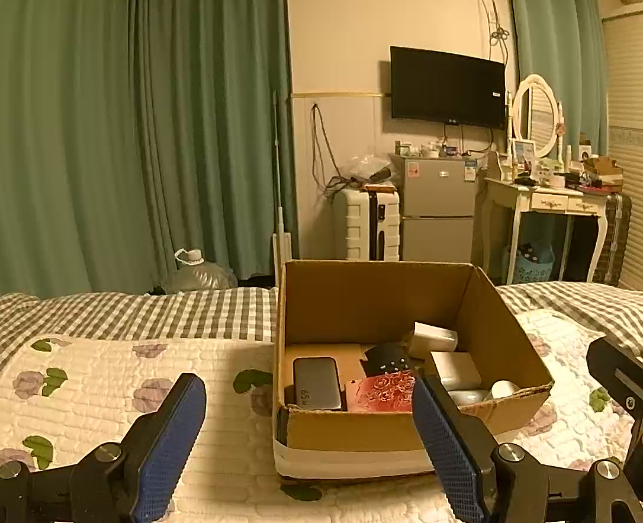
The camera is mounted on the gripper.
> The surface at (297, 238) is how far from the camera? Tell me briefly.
The surface at (297, 238) lies at roughly 224.0 cm from the camera.
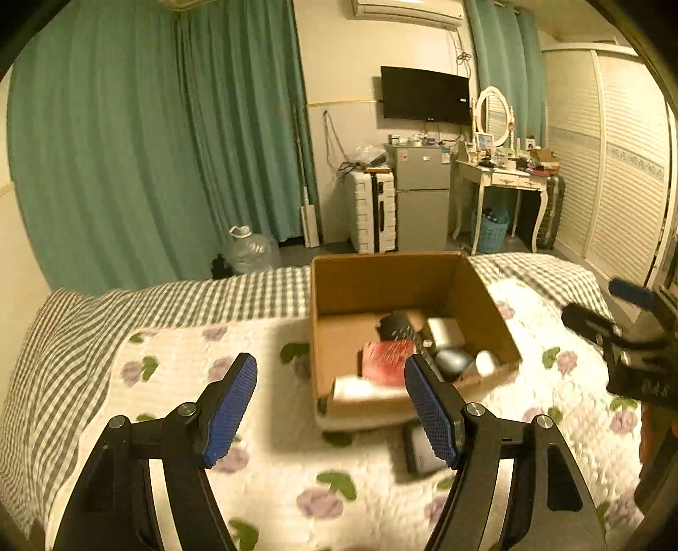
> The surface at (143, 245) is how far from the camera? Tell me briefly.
The surface at (143, 245) lies at roughly 112.2 cm from the camera.
